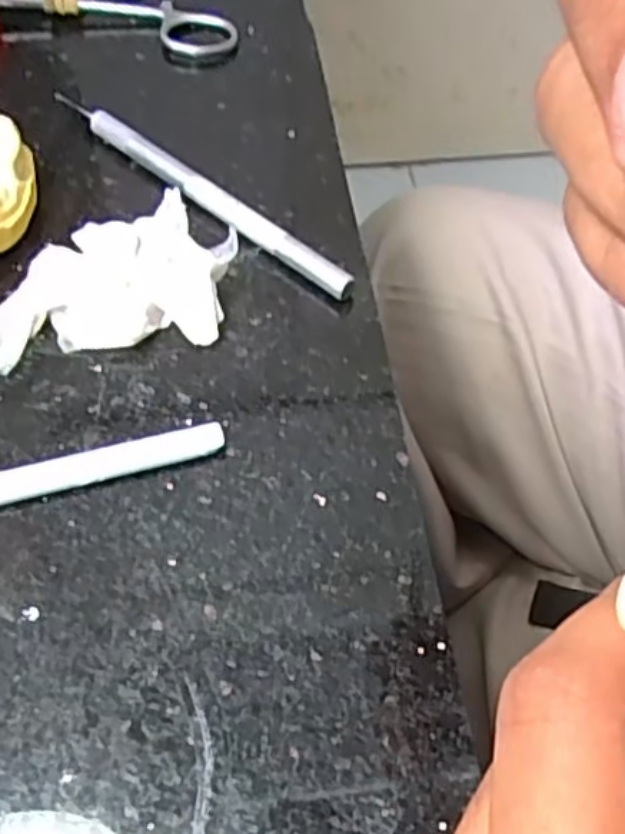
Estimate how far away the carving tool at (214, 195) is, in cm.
28.2
